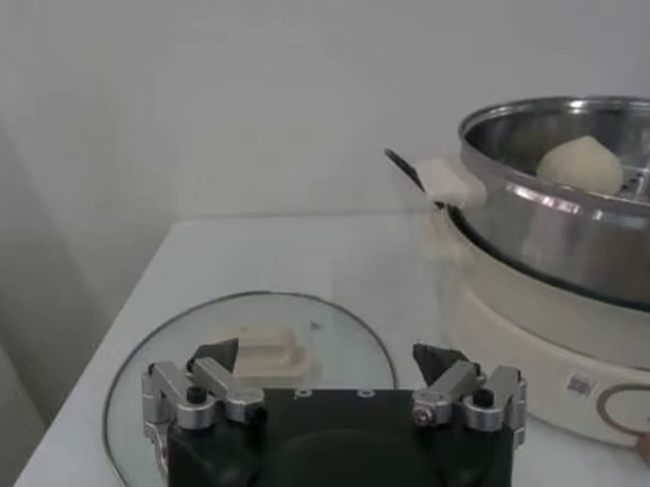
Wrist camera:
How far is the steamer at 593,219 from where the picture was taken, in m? 0.299 metres
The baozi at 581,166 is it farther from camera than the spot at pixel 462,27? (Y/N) N
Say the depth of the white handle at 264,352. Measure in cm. 41.2 centimetres
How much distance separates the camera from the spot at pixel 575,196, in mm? 303 millimetres
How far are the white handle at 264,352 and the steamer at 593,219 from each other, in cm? 29.0 centimetres
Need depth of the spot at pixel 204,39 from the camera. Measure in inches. 23.6 inches
